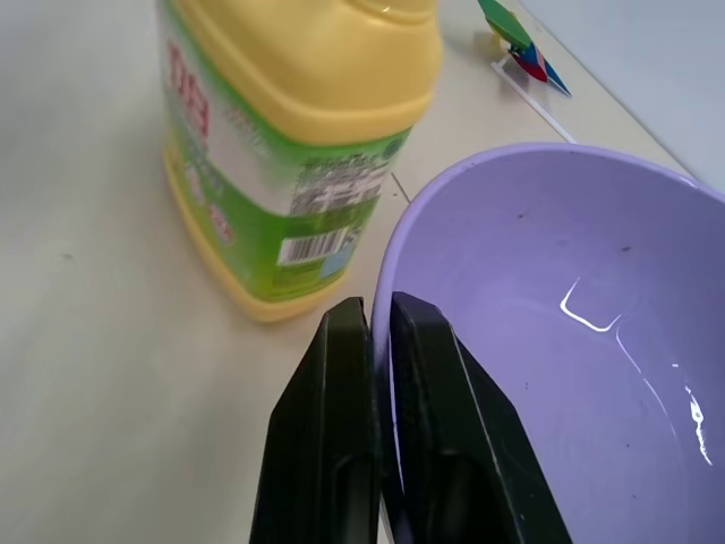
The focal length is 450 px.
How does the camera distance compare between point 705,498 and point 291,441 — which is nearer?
point 291,441

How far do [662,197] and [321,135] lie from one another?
106 mm

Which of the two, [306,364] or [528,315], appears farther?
[528,315]

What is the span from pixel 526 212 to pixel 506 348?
4.3cm

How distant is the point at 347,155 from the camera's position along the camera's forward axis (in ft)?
0.459

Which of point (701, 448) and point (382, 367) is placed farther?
point (701, 448)

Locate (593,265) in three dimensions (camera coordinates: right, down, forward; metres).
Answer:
(0.079, -0.002, 0.148)

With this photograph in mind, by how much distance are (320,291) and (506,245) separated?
10.2 centimetres

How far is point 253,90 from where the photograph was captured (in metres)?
0.126

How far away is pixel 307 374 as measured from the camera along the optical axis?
7.0 cm

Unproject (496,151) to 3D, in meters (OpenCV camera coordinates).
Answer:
(0.037, -0.032, 0.118)

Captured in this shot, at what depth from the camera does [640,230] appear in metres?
0.143

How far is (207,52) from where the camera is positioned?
0.449 feet

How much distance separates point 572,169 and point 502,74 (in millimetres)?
371

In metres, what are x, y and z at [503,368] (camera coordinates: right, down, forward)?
(0.046, 0.030, 0.138)

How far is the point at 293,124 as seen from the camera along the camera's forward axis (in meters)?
0.125

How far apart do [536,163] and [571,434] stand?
0.268 feet

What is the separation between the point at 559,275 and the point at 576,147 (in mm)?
43

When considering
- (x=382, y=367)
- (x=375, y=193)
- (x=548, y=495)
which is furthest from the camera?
(x=375, y=193)

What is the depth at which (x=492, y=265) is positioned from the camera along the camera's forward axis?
14.2cm

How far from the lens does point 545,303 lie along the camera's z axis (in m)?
0.148

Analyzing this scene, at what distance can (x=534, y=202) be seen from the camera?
13.5cm

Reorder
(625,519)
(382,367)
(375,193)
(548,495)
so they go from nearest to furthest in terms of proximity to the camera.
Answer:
(548,495)
(382,367)
(625,519)
(375,193)
